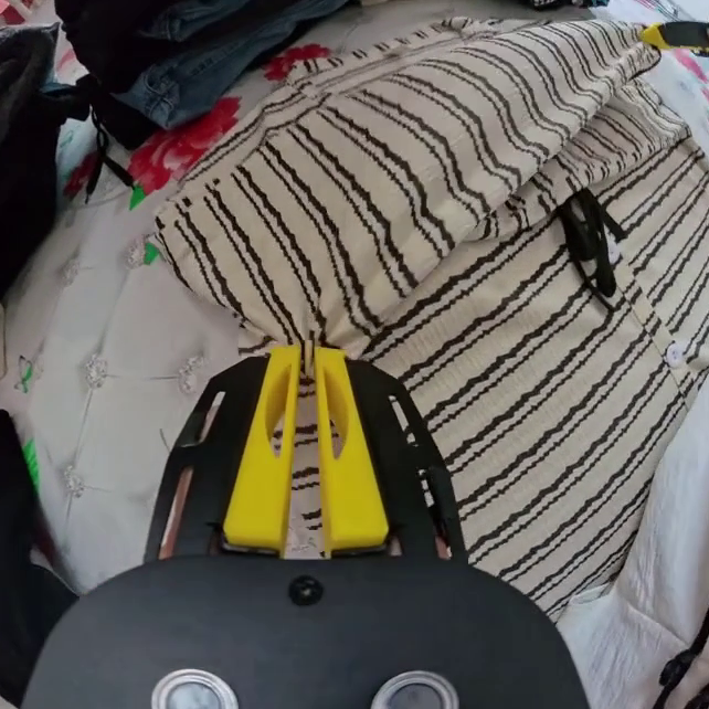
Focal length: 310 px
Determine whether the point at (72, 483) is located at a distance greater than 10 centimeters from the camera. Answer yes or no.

yes

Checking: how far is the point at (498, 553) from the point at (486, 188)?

22.1 centimeters

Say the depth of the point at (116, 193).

25.1 centimeters

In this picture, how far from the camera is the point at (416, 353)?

19.0 centimeters

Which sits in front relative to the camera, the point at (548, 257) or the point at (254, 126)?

the point at (548, 257)

